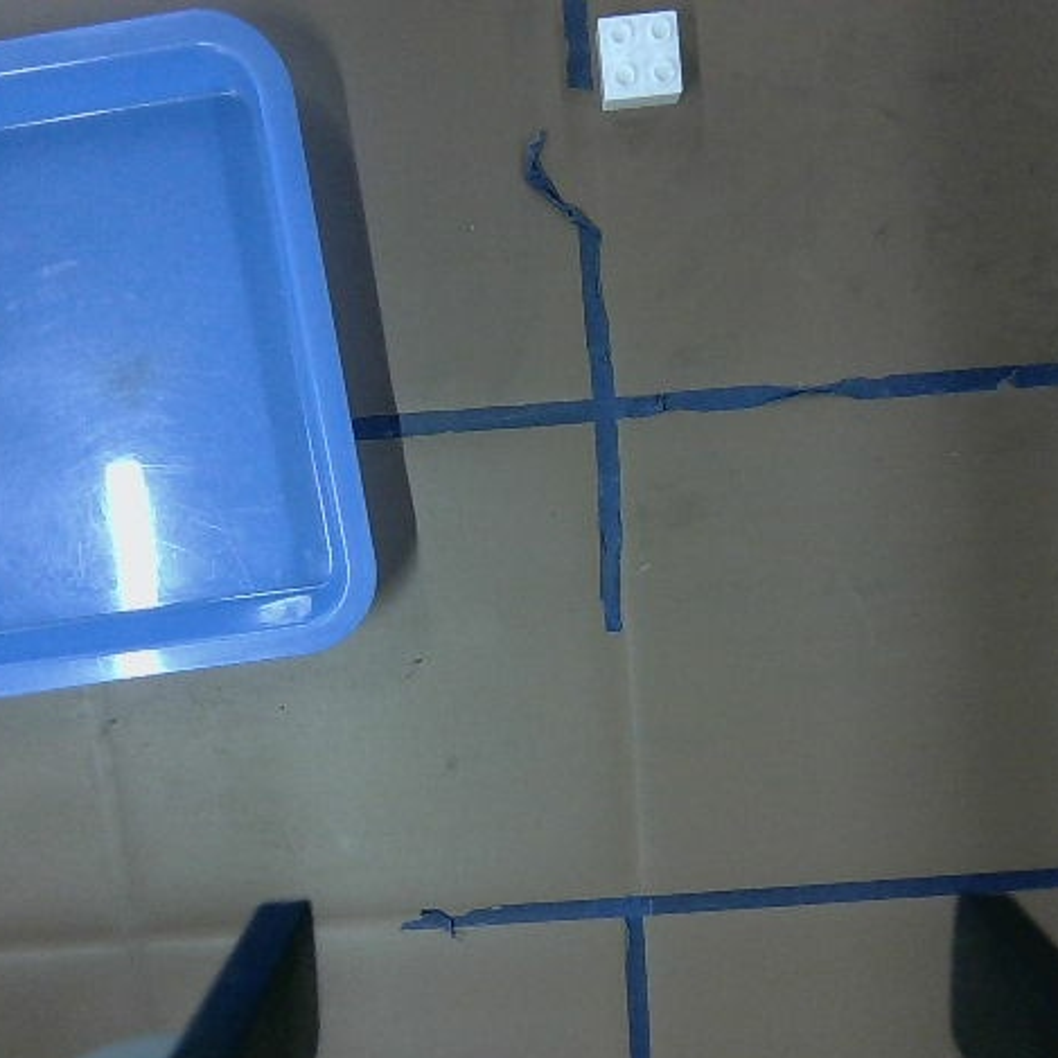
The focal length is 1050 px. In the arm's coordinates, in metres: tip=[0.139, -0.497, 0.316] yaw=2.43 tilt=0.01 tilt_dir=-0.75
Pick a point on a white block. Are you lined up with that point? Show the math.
White block: pixel (639, 46)
Where the gripper would land: (586, 590)
Offset right in the image ~ 0.025 m
Offset up in the image ~ 0.225 m
Image right, in the arm's axes = (cos(yaw), sin(yaw)) = (cos(2.43), sin(2.43)) = (-0.757, 0.653)
Image up, in the arm's axes = (-sin(yaw), cos(yaw)) = (-0.653, -0.757)
Move = offset right * image right + offset up * image up = 0.025 * (-0.757, 0.653) + 0.225 * (-0.653, -0.757) = (-0.166, -0.154) m
New position = tip + move = (0.139, -0.497) + (-0.166, -0.154) = (-0.027, -0.651) m
Length of the move = sqrt((-0.166)**2 + (-0.154)**2) = 0.226 m
Lined up (within 0.02 m)? 0.226 >= 0.02, so no
